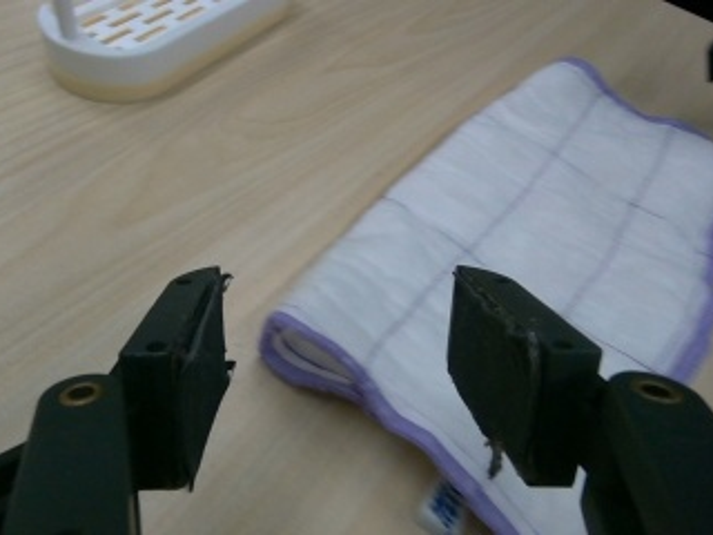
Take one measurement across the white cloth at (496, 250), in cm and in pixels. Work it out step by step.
Real span: about 13.6 cm
Edge pixels: (400, 181), (675, 378)
Span in the image = sqrt((675 - 400)^2 + (378 - 181)^2) = 338 px
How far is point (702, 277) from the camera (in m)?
0.226
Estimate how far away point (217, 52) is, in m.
0.261
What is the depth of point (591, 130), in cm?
28.4
